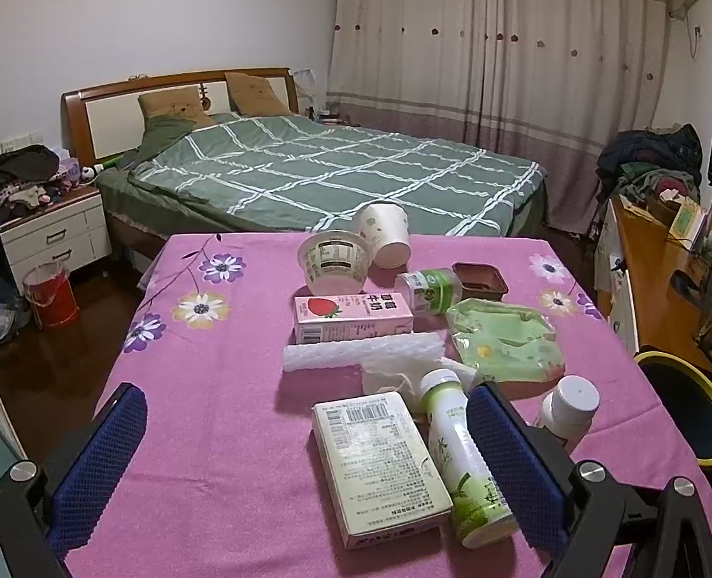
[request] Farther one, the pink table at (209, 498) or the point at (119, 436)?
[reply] The pink table at (209, 498)
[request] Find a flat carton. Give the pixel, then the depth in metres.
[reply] (378, 460), 0.3m
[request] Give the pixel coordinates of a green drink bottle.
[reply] (464, 466)
